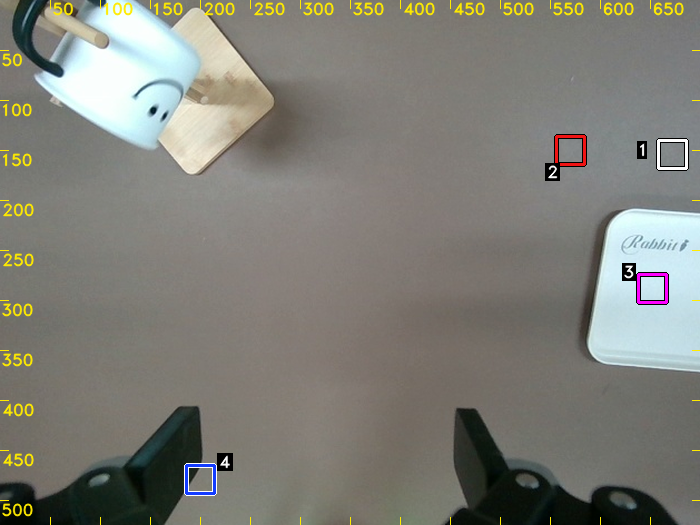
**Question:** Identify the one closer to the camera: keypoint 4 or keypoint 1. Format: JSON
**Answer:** {"estimate": "keypoint 1"}

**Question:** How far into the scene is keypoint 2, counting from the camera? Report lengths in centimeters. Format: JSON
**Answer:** {"estimate_cm": 57.6}

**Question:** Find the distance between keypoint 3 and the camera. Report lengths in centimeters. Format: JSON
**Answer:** {"estimate_cm": 59.1}

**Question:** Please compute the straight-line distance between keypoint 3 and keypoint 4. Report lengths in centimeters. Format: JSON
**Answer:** {"estimate_cm": 74.0}

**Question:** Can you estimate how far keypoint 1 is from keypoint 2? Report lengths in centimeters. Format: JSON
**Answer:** {"estimate_cm": 13.5}

